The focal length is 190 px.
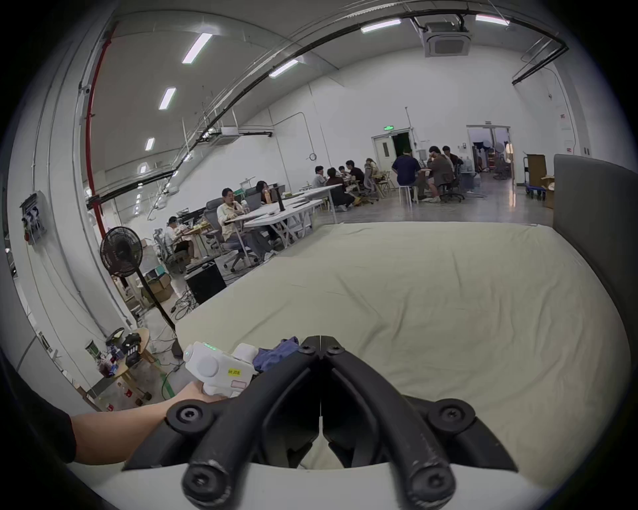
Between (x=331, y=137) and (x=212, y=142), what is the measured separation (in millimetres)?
4530

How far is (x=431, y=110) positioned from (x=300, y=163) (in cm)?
586.5

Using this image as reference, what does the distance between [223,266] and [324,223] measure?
211.7 cm

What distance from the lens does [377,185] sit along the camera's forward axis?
4.998 meters

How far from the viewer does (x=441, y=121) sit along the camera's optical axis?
4329mm

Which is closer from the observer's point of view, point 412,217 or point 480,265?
point 480,265

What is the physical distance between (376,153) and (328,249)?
6535mm

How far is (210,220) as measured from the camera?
2.688m

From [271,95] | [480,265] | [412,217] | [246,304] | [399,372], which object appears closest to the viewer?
[399,372]

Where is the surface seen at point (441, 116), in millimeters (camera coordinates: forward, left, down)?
(4237, -4040, -4568)

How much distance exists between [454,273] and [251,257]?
267.3 centimetres

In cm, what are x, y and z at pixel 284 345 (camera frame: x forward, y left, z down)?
(47.1, 9.3, 24.5)

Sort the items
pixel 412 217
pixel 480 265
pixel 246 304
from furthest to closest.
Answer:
pixel 412 217 → pixel 246 304 → pixel 480 265

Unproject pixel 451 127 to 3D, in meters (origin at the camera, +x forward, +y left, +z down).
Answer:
(4.266, -4.351, -4.190)

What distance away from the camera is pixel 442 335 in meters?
0.411

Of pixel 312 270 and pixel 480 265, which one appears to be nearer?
pixel 480 265

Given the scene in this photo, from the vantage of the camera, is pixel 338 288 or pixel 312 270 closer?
pixel 338 288

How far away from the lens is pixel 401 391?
0.318m

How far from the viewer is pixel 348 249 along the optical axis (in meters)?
1.107

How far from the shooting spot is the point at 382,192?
17.463 feet

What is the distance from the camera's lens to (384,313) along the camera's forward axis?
564 millimetres

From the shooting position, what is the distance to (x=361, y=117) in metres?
5.685

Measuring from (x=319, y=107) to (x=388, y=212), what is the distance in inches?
233.38
